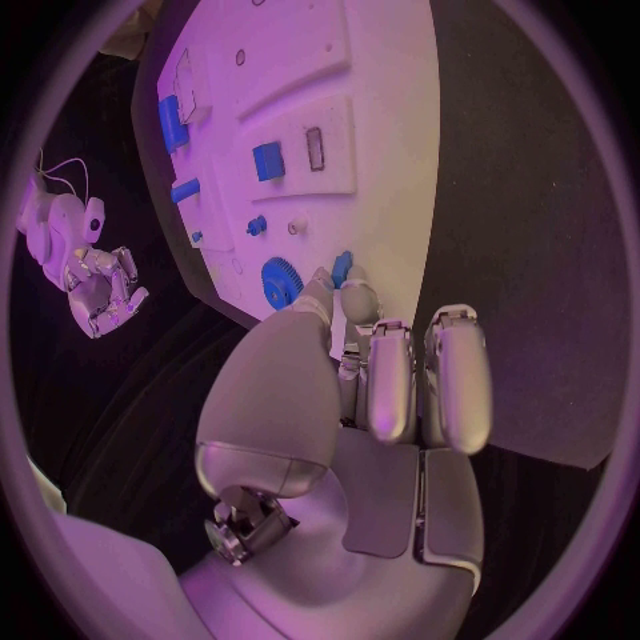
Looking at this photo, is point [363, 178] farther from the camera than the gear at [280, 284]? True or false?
False.
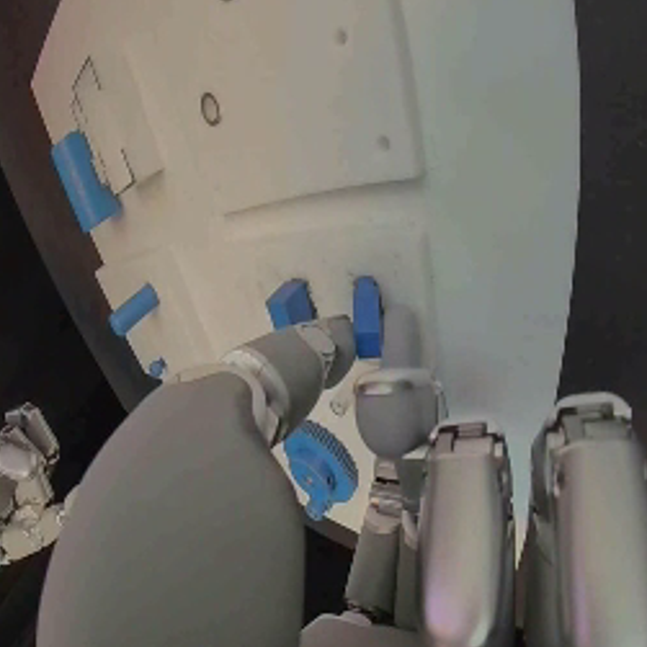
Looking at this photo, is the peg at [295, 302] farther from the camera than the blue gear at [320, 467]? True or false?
False.
